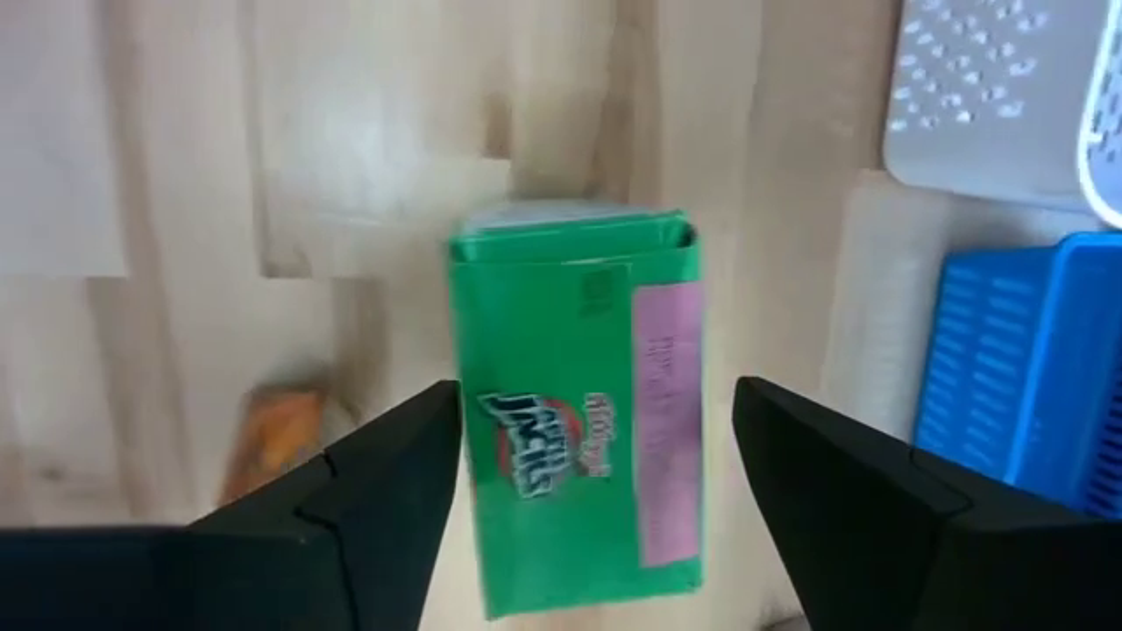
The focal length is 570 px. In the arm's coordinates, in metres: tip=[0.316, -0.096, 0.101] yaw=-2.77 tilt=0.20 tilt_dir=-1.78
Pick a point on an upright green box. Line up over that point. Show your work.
Upright green box: pixel (570, 421)
Spot straight below the gripper: (613, 407)
Offset right in the image ≈ -0.010 m
Offset up in the image ≈ 0.002 m
Image right, in the arm's axes = (cos(yaw), sin(yaw)) = (cos(-2.77), sin(-2.77)) = (-0.932, -0.363)
Image up, in the arm's axes = (-sin(yaw), cos(yaw)) = (0.363, -0.932)
Move = offset right × image right + offset up × image up = -0.010 × (-0.932, -0.363) + 0.002 × (0.363, -0.932) = (0.010, 0.002) m
Goal = tip + move = (0.316, -0.096) + (0.010, 0.002) = (0.326, -0.094) m
Length of the move = √(0.010² + 0.002²) = 0.010 m
Lined up to begin with (within 0.02 m)? 0.010 < 0.02, so yes
